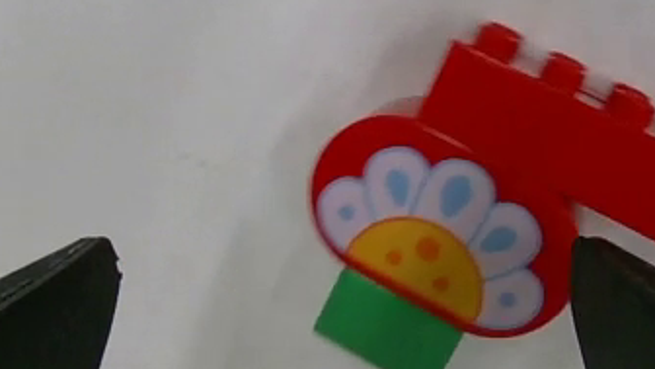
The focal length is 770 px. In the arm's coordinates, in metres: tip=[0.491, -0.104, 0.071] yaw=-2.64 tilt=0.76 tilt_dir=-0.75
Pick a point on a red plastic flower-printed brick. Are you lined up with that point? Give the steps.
Red plastic flower-printed brick: pixel (527, 161)
Going straight down, the gripper lands at: (368, 226)
Offset right in the picture ≈ 0.034 m
Offset up in the picture ≈ 0.016 m
Picture right, in the arm's axes = (cos(yaw), sin(yaw)) = (cos(-2.64), sin(-2.64)) = (-0.877, -0.481)
Picture up, in the arm's axes = (-sin(yaw), cos(yaw)) = (0.481, -0.877)
Move = offset right × picture right + offset up × picture up = 0.034 × (-0.877, -0.481) + 0.016 × (0.481, -0.877) = (-0.022, -0.030) m
Goal = tip + move = (0.491, -0.104) + (-0.022, -0.030) = (0.469, -0.134) m
Distance to move = √((-0.022)² + (-0.030)²) = 0.037 m
Lined up (within 0.02 m)? 0.037 ≥ 0.02, so no
